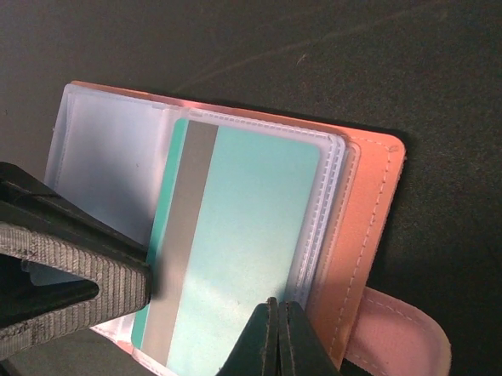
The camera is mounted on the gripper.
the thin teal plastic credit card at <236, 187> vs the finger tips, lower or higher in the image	higher
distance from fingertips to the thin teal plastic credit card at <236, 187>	4.2 cm
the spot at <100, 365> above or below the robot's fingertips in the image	below
